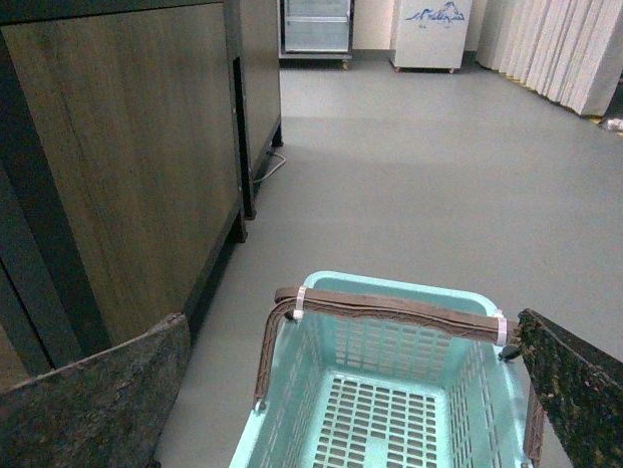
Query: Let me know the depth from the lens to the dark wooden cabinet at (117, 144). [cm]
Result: about 46.2 cm
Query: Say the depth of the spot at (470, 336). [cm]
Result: about 39.4 cm
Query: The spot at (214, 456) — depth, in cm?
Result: about 58.8 cm
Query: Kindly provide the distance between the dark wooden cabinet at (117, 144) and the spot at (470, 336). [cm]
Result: about 43.9 cm
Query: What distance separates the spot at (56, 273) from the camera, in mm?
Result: about 359 mm
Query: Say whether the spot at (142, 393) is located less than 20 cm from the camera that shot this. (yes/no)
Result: yes
